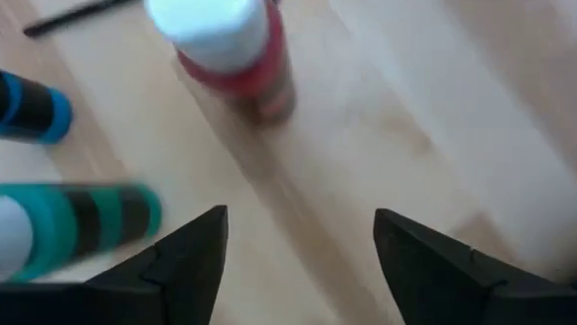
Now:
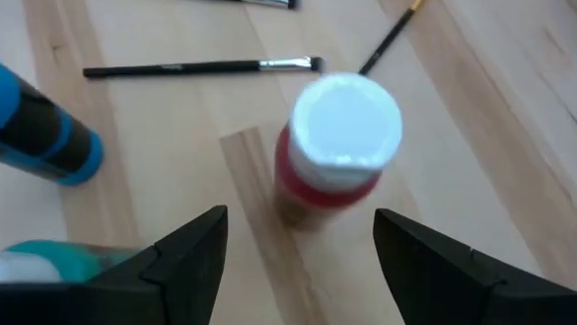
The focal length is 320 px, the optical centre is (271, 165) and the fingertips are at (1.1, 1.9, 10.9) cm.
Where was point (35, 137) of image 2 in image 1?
out of view
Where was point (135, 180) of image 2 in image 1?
[107, 124]
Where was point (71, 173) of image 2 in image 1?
[44, 131]
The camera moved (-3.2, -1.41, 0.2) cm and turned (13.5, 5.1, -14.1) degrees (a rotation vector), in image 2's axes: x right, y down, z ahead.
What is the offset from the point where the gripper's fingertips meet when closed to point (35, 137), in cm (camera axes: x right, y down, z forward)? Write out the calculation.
Same point in image 1: out of view, so can't triangulate
Depth ~ 12.5 cm
Right of the camera ~ -9.4 cm
Down from the camera ~ -1.1 cm
Offset = (right, down, depth) - fingertips = (-9.4, -1.1, 12.5) - (1.1, 1.9, 10.9) = (-10.5, -3.0, 1.6) cm
Between the fingers? no
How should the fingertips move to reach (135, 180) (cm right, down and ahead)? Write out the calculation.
Same point in image 1: (107, 124)
Lens distortion: small
With the camera's turn undone = (107, 124) rotated by (-13.5, -5.1, 14.1) degrees = (79, 155)
Parallax in x = 79 - 135 = -56 px
Pixels from centre = 79 - 271 = -192 px
Depth = (focal length * move right - pixels from centre * move ahead) / parallax = (320 * (-3.2) - (-192) * 0.2) / (-56) = (-1024 - (-38.4)) / (-56) = -985.6 / (-56) = 17.6 cm
Right of the camera = (x - centre x) * depth / focal length = (135 - 271) * 17.6 / 320 = -7.5 cm
Down from the camera = (y - centre y) * depth / focal length = (180 - 165) * 17.6 / 320 = 0.8 cm
Offset = (right, down, depth) - fingertips = (-7.5, 0.8, 17.6) - (1.1, 1.9, 10.9) = (-8.6, -1.1, 6.7) cm
Between the fingers? no
